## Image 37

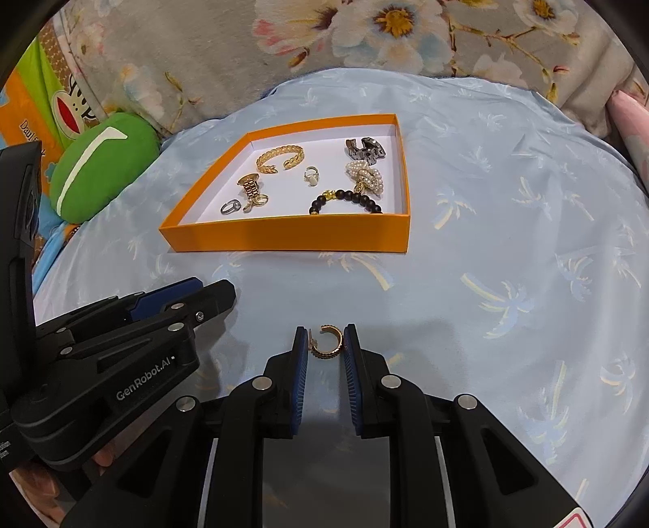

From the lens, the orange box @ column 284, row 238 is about 16.7 cm away.
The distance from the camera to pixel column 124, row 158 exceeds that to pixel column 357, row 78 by 6.5 cm.
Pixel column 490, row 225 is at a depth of 15.8 cm.
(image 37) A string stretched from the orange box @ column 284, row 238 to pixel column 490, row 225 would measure 15.4 cm.
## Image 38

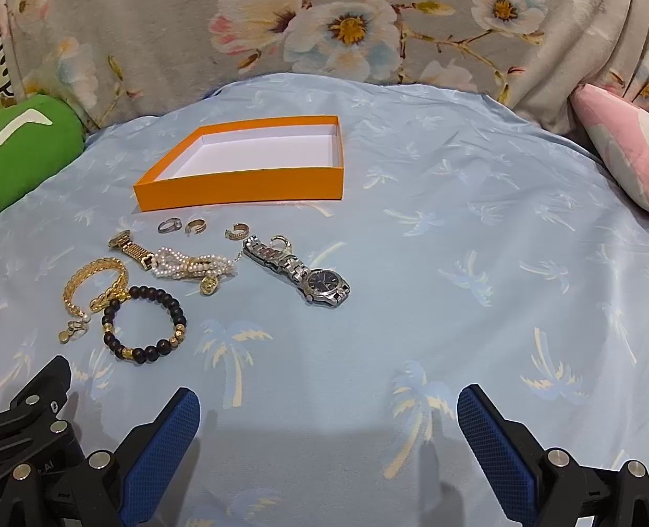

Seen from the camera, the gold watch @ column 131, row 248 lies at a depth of 23.6 cm.
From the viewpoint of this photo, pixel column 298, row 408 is 13.6 cm away.
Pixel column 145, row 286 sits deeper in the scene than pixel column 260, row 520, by 10.0 cm.
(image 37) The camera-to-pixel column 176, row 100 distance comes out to 41.0 cm.
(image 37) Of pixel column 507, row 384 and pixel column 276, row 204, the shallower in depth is pixel column 507, row 384.
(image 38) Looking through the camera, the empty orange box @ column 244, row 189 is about 28.1 cm away.
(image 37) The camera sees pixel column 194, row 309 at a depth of 11.5 cm.
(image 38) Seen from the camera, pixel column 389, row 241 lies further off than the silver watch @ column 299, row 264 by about 3.3 cm.
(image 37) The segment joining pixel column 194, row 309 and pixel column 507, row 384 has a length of 16.3 cm.
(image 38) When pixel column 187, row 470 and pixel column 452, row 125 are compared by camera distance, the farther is pixel column 452, row 125.
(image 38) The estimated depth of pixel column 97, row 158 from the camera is 45.0 cm.
